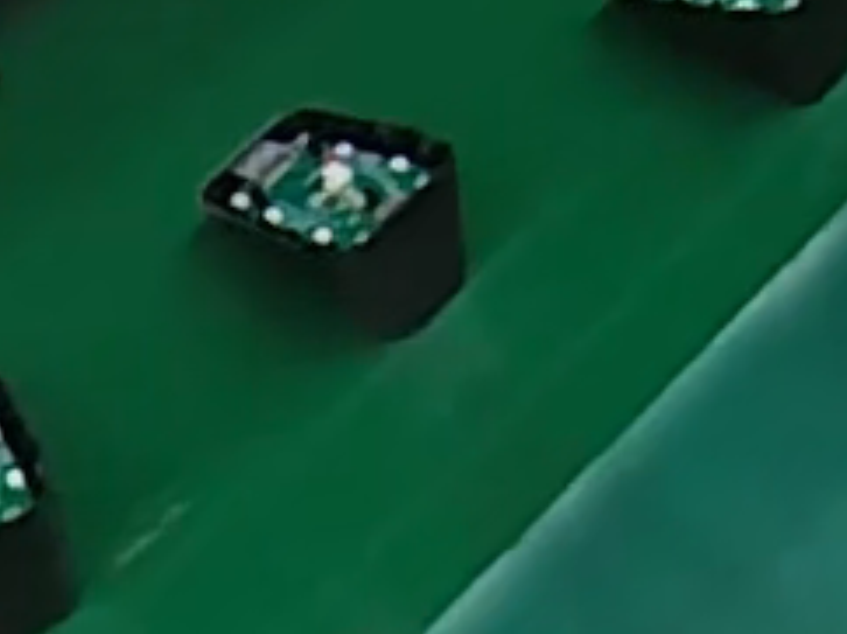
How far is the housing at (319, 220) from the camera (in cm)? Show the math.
Opposite edges: (249, 140), (458, 292)
Real size ≈ 6.7 cm
Size in the image = √((458 - 249)² + (292 - 140)²) = 258 px
Focal length ≈ 2000 px
Depth = focal length · real size / size in the image = 2000 · 6.7 / 258 = 51.9 cm
